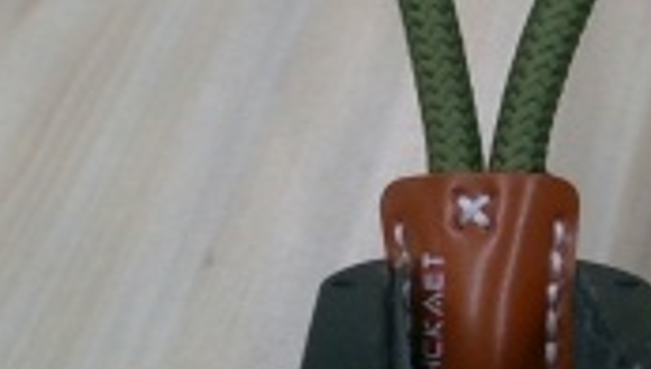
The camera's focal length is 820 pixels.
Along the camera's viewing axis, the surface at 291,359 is 162 mm out.
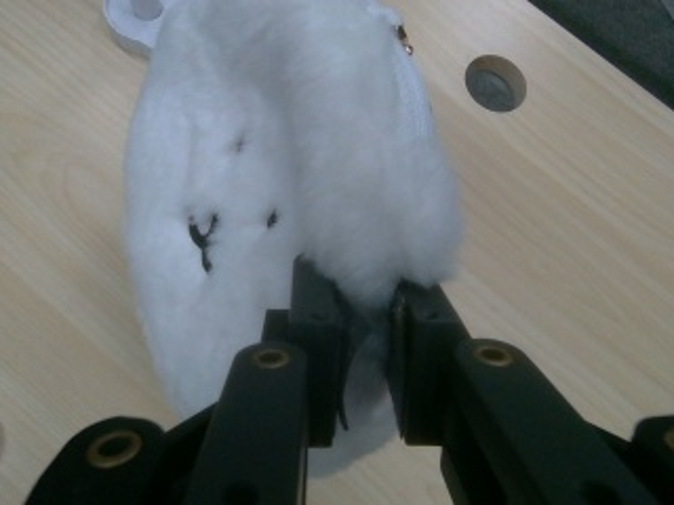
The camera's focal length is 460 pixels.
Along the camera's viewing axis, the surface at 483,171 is 331 mm out.
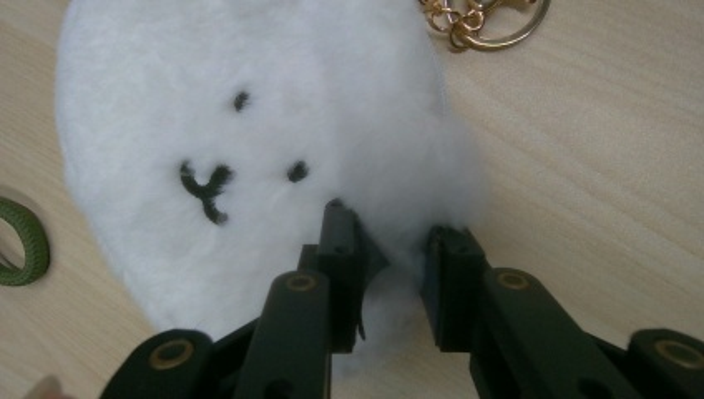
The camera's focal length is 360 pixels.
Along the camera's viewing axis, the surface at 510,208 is 113 mm out.
